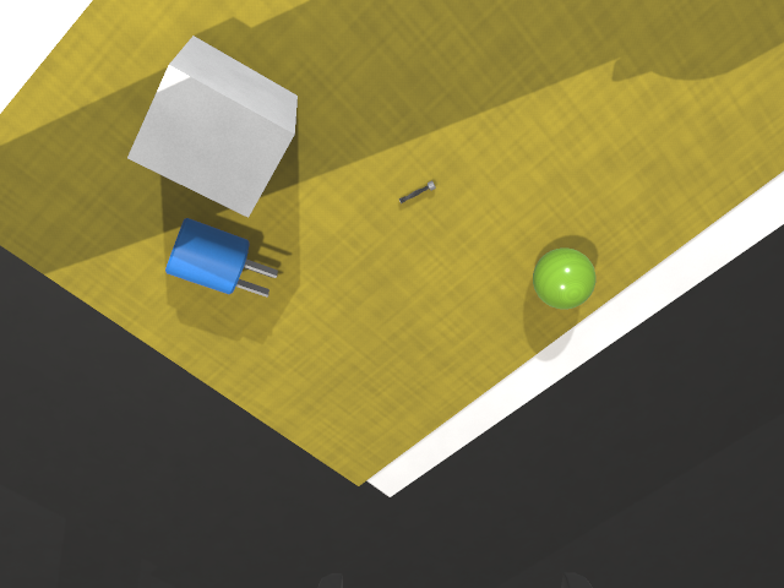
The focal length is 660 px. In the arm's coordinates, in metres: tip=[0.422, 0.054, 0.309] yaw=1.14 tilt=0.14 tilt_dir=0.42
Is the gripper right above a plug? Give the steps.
Plug: pixel (213, 259)
Where the gripper would land: (361, 136)
Error right in the image ≈ -0.078 m
Error up in the image ≈ -0.051 m
Image right, in the arm's axes = (cos(yaw), sin(yaw)) = (cos(1.14), sin(1.14)) = (0.418, 0.909)
Image up, in the arm's axes = (-sin(yaw), cos(yaw)) = (-0.909, 0.418)
Move = error right * image right + error up * image up = -0.078 * (0.418, 0.909) + (-0.051) * (-0.909, 0.418) = (0.014, -0.092) m
New position = tip + move = (0.422, 0.054) + (0.014, -0.092) = (0.436, -0.038) m
Length of the move = sqrt(0.014^2 + (-0.092)^2) = 0.093 m
Lined up (within 0.02 m)? 0.093 >= 0.02, so no
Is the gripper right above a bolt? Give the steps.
Bolt: pixel (419, 191)
Where the gripper would land: (361, 136)
Error right in the image ≈ 0.030 m
Error up in the image ≈ -0.030 m
Image right, in the arm's axes = (cos(yaw), sin(yaw)) = (cos(1.14), sin(1.14)) = (0.418, 0.909)
Image up, in the arm's axes = (-sin(yaw), cos(yaw)) = (-0.909, 0.418)
Move = error right * image right + error up * image up = 0.030 * (0.418, 0.909) + (-0.030) * (-0.909, 0.418) = (0.040, 0.015) m
New position = tip + move = (0.422, 0.054) + (0.040, 0.015) = (0.462, 0.069) m
Length of the move = sqrt(0.040^2 + 0.015^2) = 0.043 m
Lined up (within 0.02 m)? 0.043 >= 0.02, so no
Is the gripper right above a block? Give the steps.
Block: pixel (216, 128)
Where the gripper would land: (361, 136)
Error right in the image ≈ -0.062 m
Error up in the image ≈ 0.024 m
Image right, in the arm's axes = (cos(yaw), sin(yaw)) = (cos(1.14), sin(1.14)) = (0.418, 0.909)
Image up, in the arm's axes = (-sin(yaw), cos(yaw)) = (-0.909, 0.418)
Move = error right * image right + error up * image up = -0.062 * (0.418, 0.909) + 0.024 * (-0.909, 0.418) = (-0.048, -0.046) m
New position = tip + move = (0.422, 0.054) + (-0.048, -0.046) = (0.374, 0.008) m
Length of the move = sqrt((-0.048)^2 + (-0.046)^2) = 0.066 m
Lined up (within 0.02 m)? 0.066 >= 0.02, so no
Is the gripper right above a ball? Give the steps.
Ball: pixel (564, 278)
Where the gripper would land: (361, 136)
Error right in the image ≈ 0.105 m
Error up in the image ≈ -0.073 m
Image right, in the arm's axes = (cos(yaw), sin(yaw)) = (cos(1.14), sin(1.14)) = (0.418, 0.909)
Image up, in the arm's axes = (-sin(yaw), cos(yaw)) = (-0.909, 0.418)
Move = error right * image right + error up * image up = 0.105 * (0.418, 0.909) + (-0.073) * (-0.909, 0.418) = (0.110, 0.065) m
New position = tip + move = (0.422, 0.054) + (0.110, 0.065) = (0.532, 0.119) m
Length of the move = sqrt(0.110^2 + 0.065^2) = 0.128 m
Lined up (within 0.02 m)? 0.128 >= 0.02, so no
